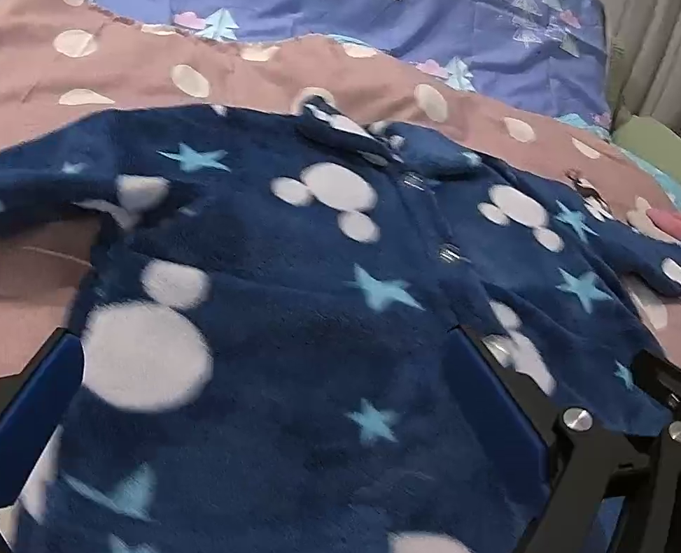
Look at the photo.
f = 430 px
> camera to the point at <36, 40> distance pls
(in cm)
The camera is 43.9 centimeters from the point at <36, 40>.
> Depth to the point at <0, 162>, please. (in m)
Depth: 0.231 meters.
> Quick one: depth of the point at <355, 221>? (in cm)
Roughly 31.2 centimeters from the viewpoint.
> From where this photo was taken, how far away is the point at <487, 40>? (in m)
The camera is 1.005 meters from the point at <487, 40>.
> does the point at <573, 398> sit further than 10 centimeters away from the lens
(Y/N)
Y
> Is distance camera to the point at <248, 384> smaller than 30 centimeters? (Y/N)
Y
